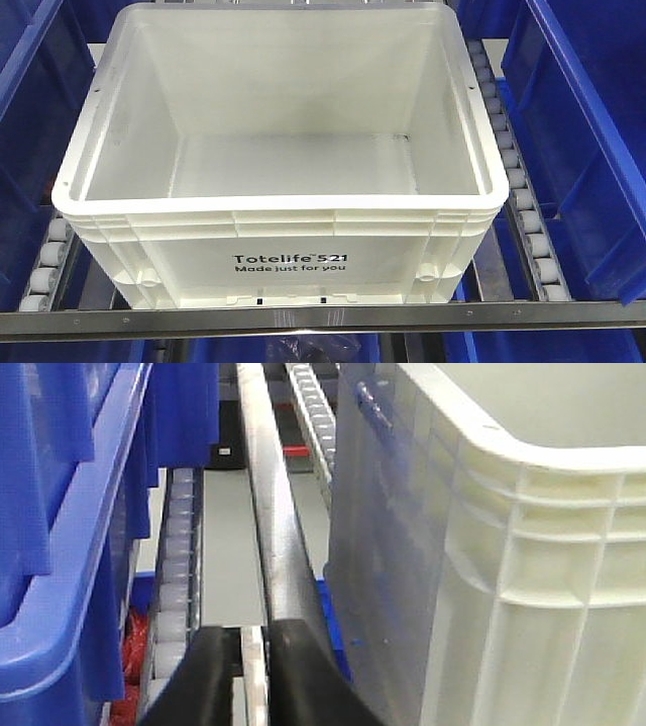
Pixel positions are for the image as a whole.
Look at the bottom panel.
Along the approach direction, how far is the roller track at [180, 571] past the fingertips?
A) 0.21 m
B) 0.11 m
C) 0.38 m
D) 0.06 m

C

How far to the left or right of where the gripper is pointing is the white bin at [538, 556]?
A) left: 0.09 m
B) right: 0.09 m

B

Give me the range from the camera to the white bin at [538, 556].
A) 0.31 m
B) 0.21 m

B

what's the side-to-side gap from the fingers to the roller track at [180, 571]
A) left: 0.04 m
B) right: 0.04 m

A

